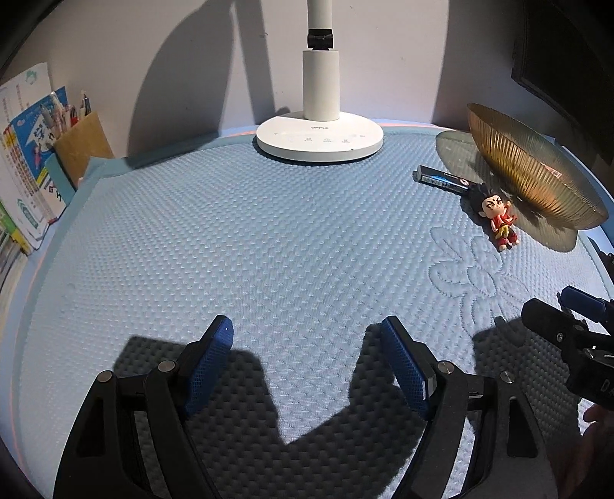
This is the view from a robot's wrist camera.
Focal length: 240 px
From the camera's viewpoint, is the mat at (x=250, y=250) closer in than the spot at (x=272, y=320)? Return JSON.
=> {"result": false}
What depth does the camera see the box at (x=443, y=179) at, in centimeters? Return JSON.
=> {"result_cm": 19.6}
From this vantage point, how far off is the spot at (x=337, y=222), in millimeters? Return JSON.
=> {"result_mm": 173}
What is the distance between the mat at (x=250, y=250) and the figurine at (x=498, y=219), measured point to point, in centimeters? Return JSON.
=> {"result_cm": 20.8}
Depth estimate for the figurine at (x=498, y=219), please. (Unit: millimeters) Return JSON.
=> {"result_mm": 152}
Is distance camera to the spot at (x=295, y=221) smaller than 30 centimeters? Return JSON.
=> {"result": true}
